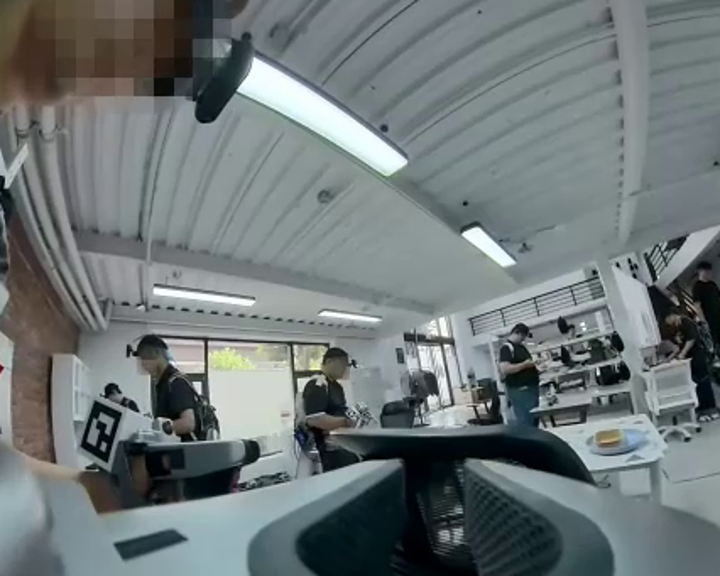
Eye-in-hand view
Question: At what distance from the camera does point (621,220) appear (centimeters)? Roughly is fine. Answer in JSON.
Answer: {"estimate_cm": 232}

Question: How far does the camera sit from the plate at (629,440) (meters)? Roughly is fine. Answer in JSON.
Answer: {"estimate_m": 0.50}

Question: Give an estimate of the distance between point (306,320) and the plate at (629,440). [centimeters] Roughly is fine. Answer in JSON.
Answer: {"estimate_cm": 535}

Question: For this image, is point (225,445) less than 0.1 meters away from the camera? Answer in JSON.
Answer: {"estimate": false}

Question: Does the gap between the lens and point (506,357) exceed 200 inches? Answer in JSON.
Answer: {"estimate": false}

